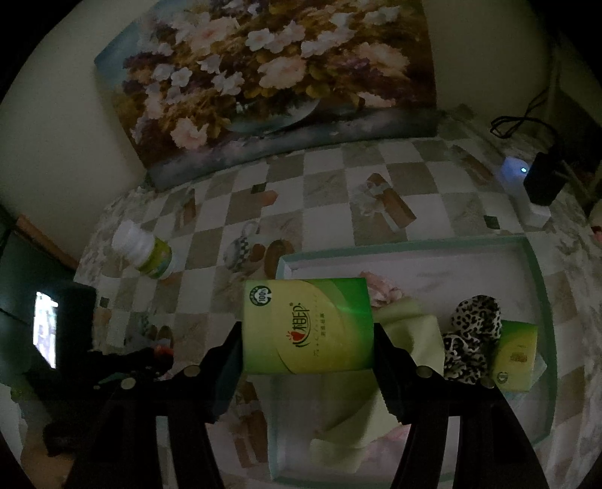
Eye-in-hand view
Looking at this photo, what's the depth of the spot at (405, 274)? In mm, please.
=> 235 millimeters
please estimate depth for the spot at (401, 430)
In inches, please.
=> 6.0 inches
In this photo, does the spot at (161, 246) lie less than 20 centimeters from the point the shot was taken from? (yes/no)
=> No
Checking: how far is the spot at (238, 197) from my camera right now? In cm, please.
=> 36.4 centimeters
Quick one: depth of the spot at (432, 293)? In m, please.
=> 0.217 meters
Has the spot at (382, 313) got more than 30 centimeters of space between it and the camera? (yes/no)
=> No
